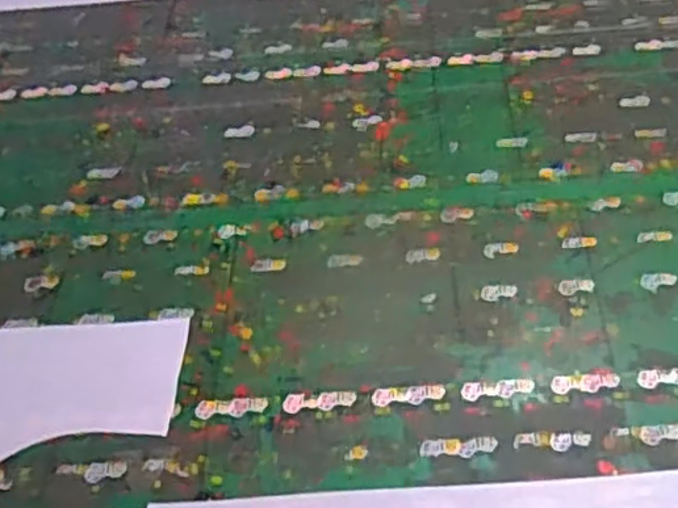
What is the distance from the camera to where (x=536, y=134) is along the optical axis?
85.4 cm

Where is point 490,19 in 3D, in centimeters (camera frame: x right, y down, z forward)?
(19.7, -30.5, 100.1)

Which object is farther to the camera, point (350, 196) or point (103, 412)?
point (350, 196)

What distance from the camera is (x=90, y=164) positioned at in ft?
3.002

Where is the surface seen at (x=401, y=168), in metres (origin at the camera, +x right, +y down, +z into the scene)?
(0.068, -0.093, 0.845)

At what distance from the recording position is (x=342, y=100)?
0.931m

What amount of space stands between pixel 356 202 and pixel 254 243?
0.115 m

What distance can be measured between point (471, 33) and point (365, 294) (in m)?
0.427

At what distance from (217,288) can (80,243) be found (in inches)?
6.49

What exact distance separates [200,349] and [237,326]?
3.9cm

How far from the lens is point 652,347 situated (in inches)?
26.58

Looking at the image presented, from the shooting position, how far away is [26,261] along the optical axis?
82.6 centimetres

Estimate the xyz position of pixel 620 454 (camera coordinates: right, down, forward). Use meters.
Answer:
(0.225, 0.161, 0.619)

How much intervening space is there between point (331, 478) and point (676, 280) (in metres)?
0.365

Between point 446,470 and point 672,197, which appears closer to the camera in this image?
point 446,470

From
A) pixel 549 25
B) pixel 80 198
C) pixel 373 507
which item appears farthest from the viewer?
pixel 549 25

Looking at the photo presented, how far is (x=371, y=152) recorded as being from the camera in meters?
0.867

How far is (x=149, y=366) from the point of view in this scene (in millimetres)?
724

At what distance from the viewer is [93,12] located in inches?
43.60

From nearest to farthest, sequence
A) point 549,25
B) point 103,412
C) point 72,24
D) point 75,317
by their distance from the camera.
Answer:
1. point 103,412
2. point 75,317
3. point 549,25
4. point 72,24

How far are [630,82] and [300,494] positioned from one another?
0.606 meters

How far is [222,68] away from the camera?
1.009 metres

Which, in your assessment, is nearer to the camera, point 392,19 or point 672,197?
point 672,197
